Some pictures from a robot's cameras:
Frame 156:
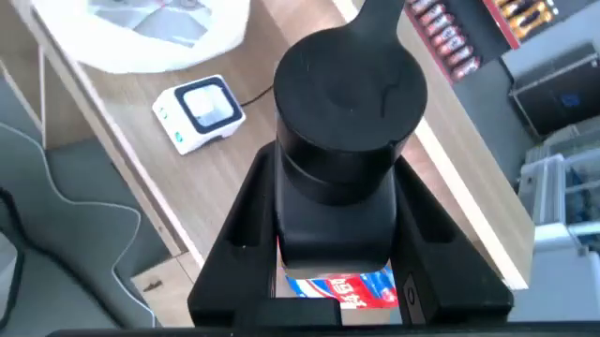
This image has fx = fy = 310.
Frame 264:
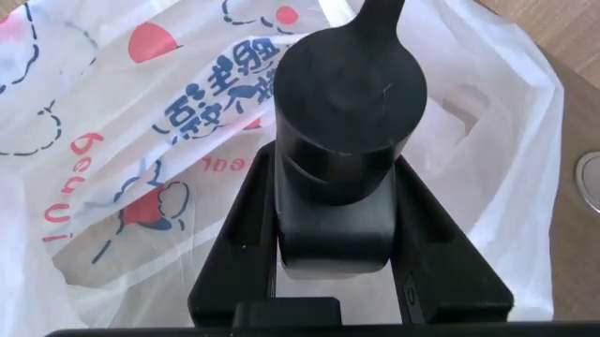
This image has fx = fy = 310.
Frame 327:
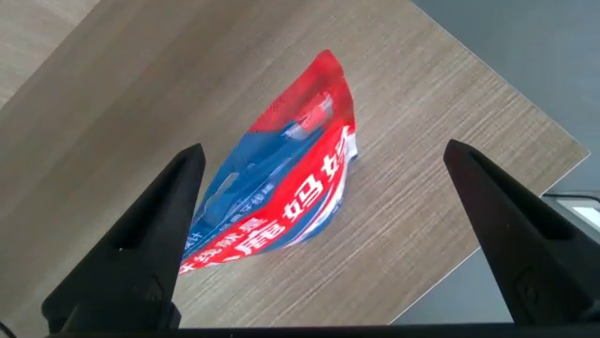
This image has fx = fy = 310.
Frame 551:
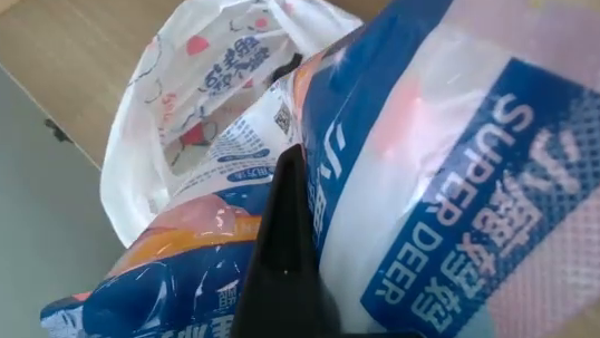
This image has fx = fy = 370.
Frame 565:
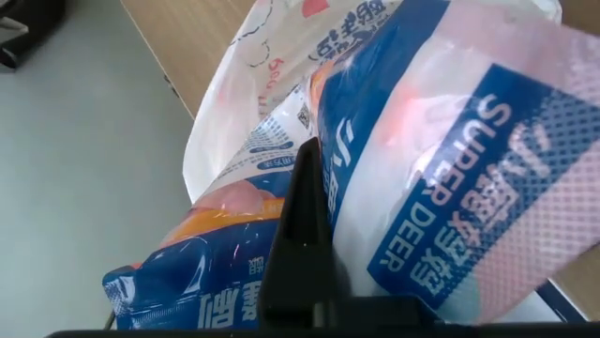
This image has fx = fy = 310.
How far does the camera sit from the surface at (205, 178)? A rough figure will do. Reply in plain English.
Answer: Looks like 26 cm.
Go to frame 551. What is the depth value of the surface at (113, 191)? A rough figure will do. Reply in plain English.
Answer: Estimated at 33 cm.
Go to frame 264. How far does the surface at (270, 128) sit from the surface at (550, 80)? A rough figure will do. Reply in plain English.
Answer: Best guess: 17 cm.
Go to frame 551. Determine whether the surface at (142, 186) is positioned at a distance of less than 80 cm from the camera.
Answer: yes
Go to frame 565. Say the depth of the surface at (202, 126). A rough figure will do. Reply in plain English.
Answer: Roughly 26 cm.
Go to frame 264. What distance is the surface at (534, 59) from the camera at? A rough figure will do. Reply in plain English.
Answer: Approximately 15 cm.
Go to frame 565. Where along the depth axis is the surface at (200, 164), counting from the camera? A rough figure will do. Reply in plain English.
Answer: I'd estimate 26 cm.
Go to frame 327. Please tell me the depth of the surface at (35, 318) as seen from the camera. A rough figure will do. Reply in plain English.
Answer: Estimated at 34 cm.
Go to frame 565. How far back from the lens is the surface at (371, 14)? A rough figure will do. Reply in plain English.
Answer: Around 32 cm.
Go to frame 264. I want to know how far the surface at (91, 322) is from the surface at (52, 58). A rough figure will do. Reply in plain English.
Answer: My estimate is 16 cm.
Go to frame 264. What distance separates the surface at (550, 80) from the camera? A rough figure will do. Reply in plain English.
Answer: 15 cm.
